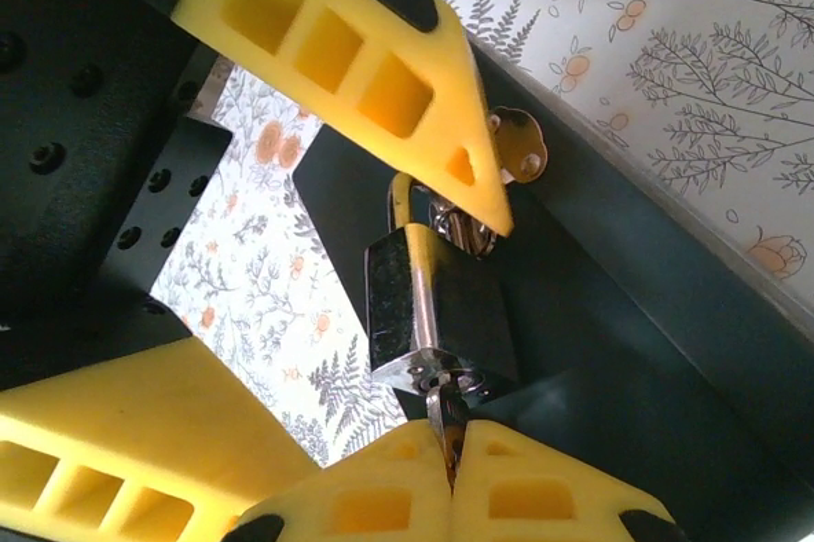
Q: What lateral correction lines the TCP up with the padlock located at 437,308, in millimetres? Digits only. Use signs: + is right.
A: -2
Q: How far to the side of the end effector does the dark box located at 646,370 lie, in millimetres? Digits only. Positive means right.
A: +36
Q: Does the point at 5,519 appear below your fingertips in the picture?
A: yes
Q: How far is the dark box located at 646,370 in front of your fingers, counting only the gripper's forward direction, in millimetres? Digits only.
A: 9
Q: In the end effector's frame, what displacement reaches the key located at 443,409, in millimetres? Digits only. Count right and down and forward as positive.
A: [-1, -8, +1]
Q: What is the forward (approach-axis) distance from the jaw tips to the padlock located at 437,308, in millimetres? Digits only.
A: 16
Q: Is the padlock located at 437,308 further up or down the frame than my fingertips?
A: up
